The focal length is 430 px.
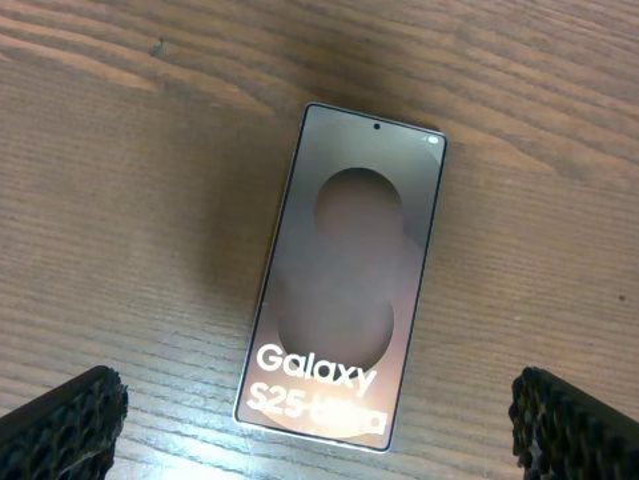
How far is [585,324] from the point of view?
233 millimetres

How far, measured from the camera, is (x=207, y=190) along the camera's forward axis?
219 mm

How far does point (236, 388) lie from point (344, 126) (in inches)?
5.55

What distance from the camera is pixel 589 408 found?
0.08 m

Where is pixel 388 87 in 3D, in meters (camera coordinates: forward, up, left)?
(0.236, 0.083, -0.038)

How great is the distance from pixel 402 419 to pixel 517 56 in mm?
211

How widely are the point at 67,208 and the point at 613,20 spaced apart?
0.33 metres

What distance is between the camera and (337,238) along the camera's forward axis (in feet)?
0.70

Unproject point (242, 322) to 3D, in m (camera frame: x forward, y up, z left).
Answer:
(0.215, -0.041, 0.038)

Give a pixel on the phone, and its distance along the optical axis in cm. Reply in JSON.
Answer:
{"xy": [345, 267], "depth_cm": 21.4}

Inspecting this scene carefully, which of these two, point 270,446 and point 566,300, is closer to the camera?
point 270,446

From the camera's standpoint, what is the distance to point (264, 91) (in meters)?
0.23

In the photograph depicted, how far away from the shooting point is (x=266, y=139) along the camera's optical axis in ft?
0.74

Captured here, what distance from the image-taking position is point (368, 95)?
234 mm

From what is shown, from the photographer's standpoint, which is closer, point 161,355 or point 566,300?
point 161,355

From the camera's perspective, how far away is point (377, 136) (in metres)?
0.22

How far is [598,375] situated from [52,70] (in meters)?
0.33
